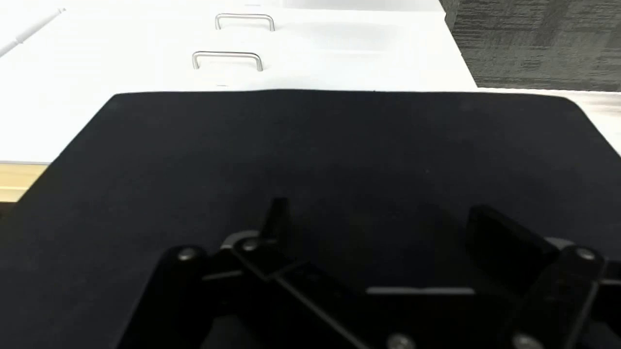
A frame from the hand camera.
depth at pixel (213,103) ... 25 cm
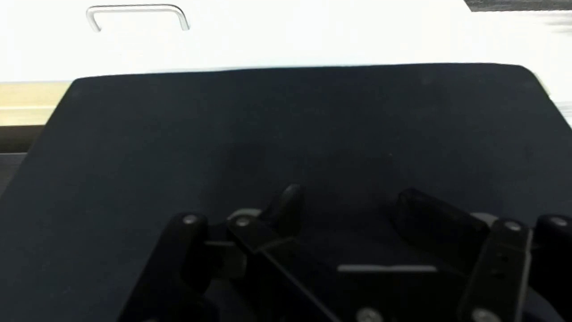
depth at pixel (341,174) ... 15 cm
